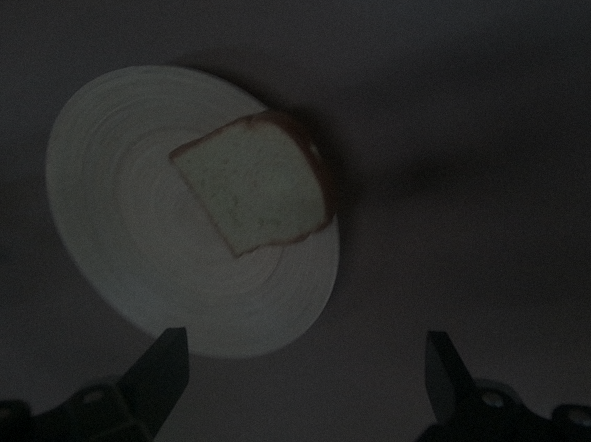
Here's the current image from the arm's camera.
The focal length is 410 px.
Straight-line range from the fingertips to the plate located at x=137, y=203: 32.8 centimetres.
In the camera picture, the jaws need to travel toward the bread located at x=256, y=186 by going up.
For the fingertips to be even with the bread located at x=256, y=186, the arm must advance 18.3 centimetres.
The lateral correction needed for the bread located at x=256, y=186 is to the left.
